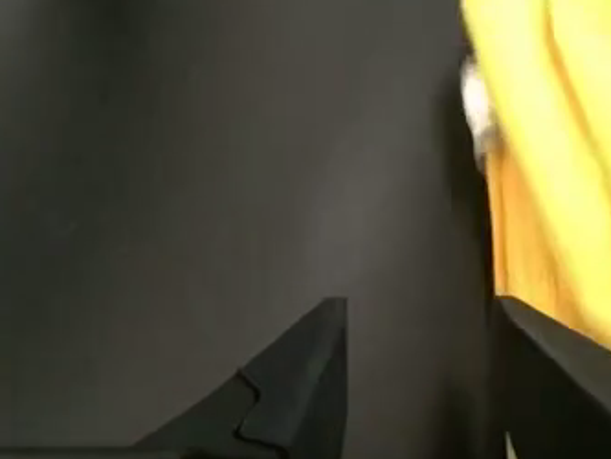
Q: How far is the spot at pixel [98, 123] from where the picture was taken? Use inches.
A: The spot at pixel [98, 123] sits about 6.2 in away.
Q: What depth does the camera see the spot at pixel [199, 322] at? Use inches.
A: About 5.0 in.
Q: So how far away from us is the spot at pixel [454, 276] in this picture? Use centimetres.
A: Around 13.4 cm.
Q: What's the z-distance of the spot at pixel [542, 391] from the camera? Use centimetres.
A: Roughly 8.0 cm from the viewpoint.
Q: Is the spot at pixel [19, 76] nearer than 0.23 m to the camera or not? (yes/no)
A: yes
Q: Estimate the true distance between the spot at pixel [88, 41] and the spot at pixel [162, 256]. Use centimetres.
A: Around 7.7 cm, point to point.
